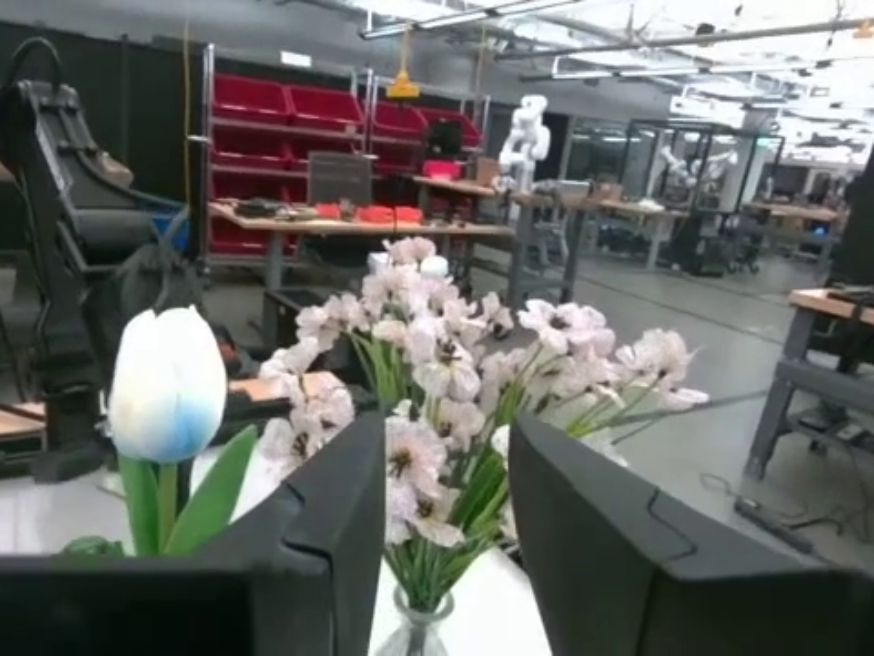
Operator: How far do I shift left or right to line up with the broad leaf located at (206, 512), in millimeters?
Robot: 63 millimeters to the left
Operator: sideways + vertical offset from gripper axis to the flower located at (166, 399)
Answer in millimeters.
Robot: 75 millimeters to the left / 21 millimeters down
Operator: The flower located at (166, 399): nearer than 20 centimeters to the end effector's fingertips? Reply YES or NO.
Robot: YES
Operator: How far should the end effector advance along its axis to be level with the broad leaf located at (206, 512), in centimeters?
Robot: ~3.9 centimeters
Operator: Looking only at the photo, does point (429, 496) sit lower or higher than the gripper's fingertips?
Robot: lower
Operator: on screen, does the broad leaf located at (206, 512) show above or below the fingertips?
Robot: below
